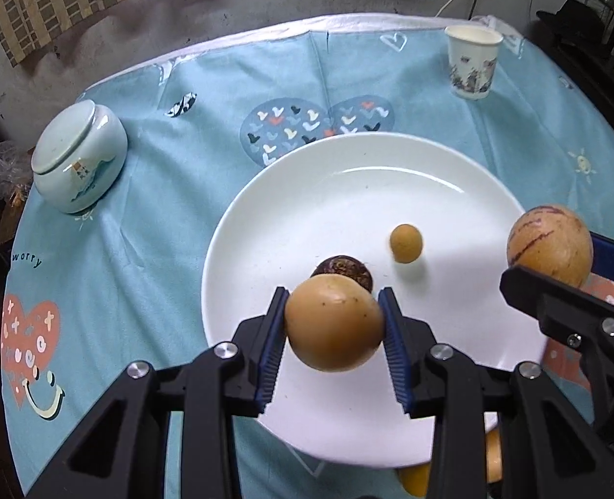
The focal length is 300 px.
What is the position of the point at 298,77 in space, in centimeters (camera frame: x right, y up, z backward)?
(-1.4, 21.4, -33.1)

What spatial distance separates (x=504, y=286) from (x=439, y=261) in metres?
0.126

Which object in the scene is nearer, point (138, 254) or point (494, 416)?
point (494, 416)

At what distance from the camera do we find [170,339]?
0.212 m

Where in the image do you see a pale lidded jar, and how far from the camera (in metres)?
[79, 162], 0.237 metres

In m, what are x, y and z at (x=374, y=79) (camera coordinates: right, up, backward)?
(0.080, 0.207, -0.318)

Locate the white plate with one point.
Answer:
[470,182]

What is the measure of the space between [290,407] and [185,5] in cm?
101.3

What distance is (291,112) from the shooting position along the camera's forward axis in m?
0.309

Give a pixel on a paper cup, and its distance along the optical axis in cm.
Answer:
[472,62], 25.1 cm

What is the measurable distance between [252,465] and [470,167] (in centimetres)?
29.0

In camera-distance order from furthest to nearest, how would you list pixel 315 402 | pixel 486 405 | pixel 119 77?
pixel 119 77
pixel 315 402
pixel 486 405

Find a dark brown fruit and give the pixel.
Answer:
[345, 269]

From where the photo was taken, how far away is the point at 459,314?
0.199 metres

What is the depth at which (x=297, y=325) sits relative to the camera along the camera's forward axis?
100 mm

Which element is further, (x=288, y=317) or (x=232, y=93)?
(x=232, y=93)

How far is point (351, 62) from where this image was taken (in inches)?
13.21

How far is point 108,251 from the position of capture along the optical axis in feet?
0.827

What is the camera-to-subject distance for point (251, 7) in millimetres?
683

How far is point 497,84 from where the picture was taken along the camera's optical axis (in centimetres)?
29.9

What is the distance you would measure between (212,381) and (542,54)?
0.626 m

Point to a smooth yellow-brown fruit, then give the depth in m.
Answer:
(333, 328), 0.095 m
